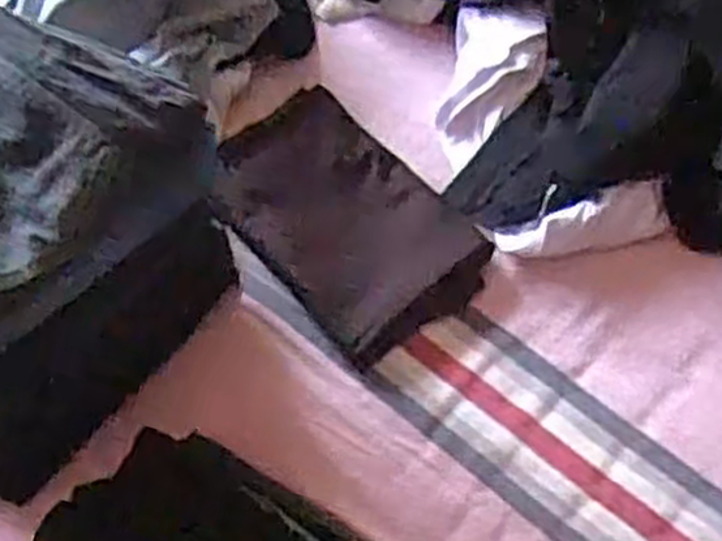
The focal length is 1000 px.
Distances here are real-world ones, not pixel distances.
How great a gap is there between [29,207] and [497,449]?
0.427m

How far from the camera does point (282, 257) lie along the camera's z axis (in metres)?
0.940

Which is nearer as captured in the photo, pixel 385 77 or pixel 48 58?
pixel 48 58

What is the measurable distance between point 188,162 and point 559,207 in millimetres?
345

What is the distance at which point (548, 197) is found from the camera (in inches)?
37.24

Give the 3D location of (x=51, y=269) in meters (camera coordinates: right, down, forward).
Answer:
(-0.214, -0.001, 0.695)

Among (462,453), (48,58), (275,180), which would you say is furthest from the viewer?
(275,180)

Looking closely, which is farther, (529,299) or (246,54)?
(246,54)

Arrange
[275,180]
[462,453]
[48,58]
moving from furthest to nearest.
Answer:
[275,180]
[462,453]
[48,58]

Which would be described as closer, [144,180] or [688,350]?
[144,180]

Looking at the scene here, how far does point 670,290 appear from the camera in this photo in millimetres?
901

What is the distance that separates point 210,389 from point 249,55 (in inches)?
14.18

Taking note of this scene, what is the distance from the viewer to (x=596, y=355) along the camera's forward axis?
2.897 ft

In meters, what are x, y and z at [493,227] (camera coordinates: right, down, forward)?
(0.124, -0.040, 0.933)

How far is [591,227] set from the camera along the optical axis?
0.912m

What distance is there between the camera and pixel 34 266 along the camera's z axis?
685mm

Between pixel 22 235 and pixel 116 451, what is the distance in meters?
0.239

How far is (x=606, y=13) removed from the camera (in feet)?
3.216

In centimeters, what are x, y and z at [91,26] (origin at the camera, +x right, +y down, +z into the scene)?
(-26.7, -24.1, 100.4)

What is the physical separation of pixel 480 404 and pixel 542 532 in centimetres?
12.4

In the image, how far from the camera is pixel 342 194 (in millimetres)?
976

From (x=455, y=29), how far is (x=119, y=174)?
46.4cm

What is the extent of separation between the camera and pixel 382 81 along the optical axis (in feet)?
3.457
